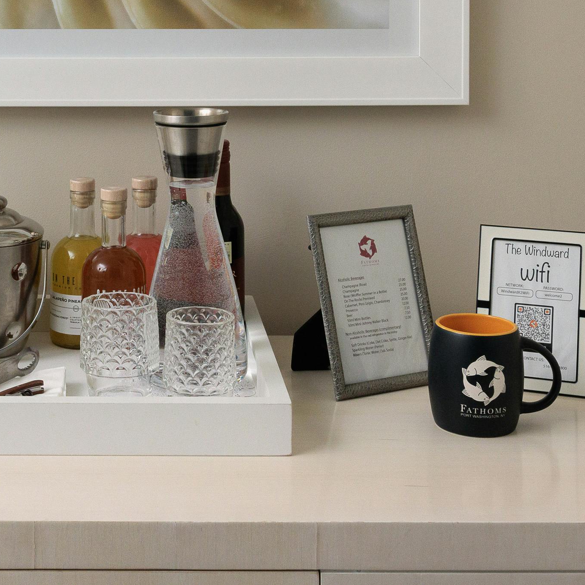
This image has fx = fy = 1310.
Based on this photo, what's the distance between the white serving tray at (x=72, y=409) and the glass water carafe at (x=193, y=221) (millimetres)? Format: JSON
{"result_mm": 222}
Please, the length of the glass water carafe at (x=193, y=221) (millimetres)? Format: JSON
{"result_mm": 260}
What depth does the camera see the glass water carafe at (x=193, y=221) at (millimetres)? Format: JSON
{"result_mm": 1245}
